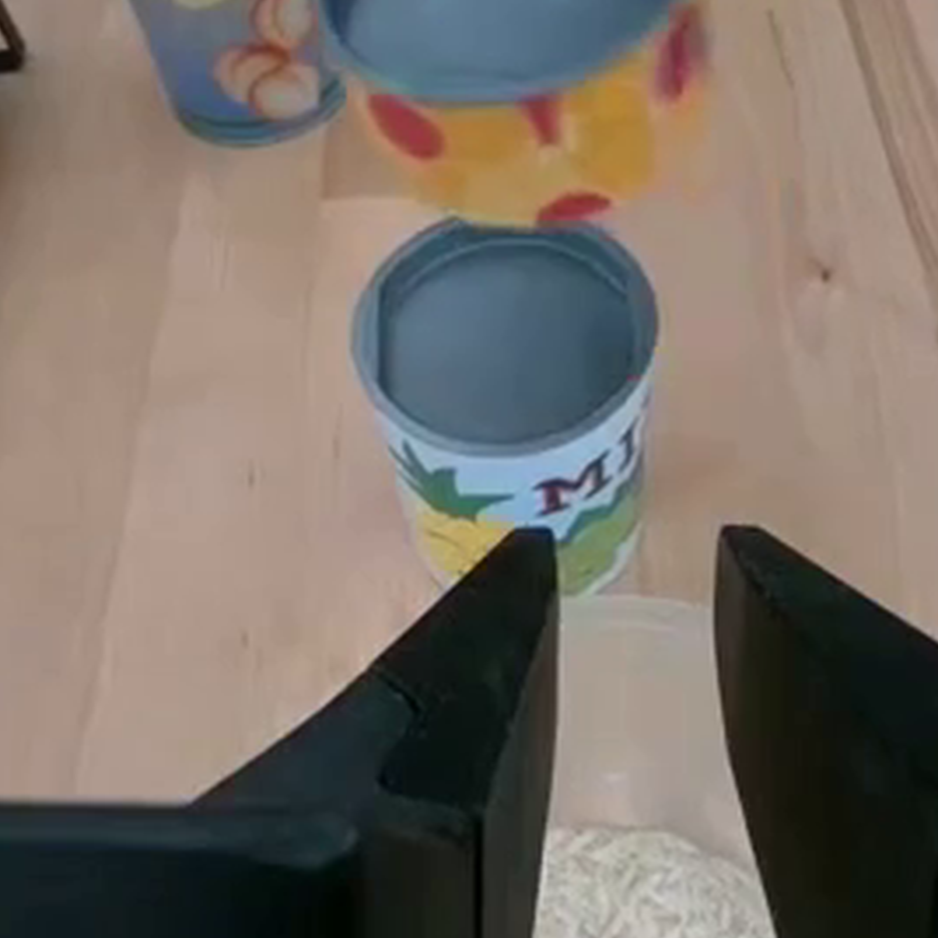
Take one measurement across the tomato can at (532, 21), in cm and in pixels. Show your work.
Real size ≈ 6.2 cm
Edge pixels: (323, 21), (701, 21)
Size in the image = 701 − 323 = 378 px
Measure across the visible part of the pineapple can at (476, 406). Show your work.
Real size ≈ 5.6 cm
Edge pixels: (373, 403), (646, 411)
Size in the image = √((646 − 373)² + (411 − 403)²) = 273 px
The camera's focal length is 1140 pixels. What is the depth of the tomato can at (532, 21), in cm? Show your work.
Distance from the camera = focal length × real size / size in the image = 1140 × 6.2 / 378 = 18.7 cm
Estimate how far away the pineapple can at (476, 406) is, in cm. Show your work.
Distance from the camera = focal length × real size / size in the image = 1140 × 5.6 / 273 = 23.4 cm
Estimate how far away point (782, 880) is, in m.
0.085
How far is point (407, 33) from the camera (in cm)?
19.1
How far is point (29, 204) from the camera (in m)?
0.382
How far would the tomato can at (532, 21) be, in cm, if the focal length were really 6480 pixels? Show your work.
Distance from the camera = focal length × real size / size in the image = 6480 × 6.2 / 378 = 106.3 cm
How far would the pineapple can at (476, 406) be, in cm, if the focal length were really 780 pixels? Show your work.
Distance from the camera = focal length × real size / size in the image = 780 × 5.6 / 273 = 16.0 cm
